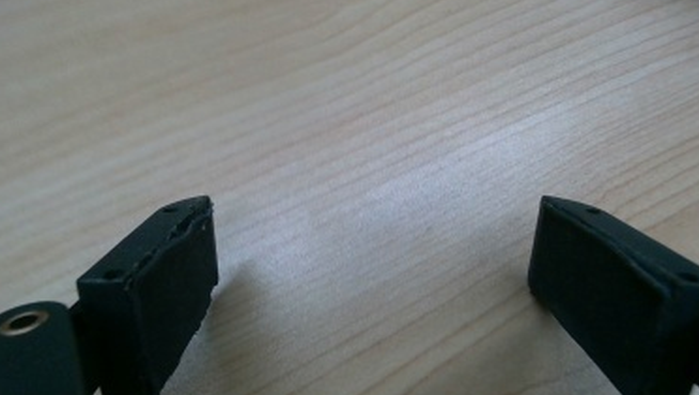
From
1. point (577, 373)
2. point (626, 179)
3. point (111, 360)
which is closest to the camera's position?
point (111, 360)

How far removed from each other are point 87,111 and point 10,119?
0.090 feet

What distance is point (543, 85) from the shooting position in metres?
0.138

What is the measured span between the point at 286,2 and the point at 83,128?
8.9 centimetres

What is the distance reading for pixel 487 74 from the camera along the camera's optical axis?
141 mm

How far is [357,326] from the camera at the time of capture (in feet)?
0.334

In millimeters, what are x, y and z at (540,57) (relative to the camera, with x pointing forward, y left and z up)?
(144, -66, 49)

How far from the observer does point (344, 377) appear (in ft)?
0.316

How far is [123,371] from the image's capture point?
63 mm

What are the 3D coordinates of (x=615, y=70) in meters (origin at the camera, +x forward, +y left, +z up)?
(0.140, -0.090, 0.043)

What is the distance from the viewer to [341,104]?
5.34 inches

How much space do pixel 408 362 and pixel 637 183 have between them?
8.4 centimetres

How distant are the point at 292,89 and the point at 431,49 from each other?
2.05 inches

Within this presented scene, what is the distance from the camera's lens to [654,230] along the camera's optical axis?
113mm

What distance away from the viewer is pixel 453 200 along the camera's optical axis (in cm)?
11.8

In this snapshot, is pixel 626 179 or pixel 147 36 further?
pixel 147 36

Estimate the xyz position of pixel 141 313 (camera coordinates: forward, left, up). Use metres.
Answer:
(0.062, 0.032, -0.018)

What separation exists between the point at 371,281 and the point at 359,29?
0.317 feet

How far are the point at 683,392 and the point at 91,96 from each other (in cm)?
17.5

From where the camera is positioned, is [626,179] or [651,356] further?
[626,179]

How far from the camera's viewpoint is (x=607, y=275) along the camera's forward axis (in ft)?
0.233

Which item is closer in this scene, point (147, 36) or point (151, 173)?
point (151, 173)

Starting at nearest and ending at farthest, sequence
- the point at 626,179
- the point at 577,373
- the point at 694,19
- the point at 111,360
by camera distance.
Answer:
the point at 111,360, the point at 577,373, the point at 626,179, the point at 694,19
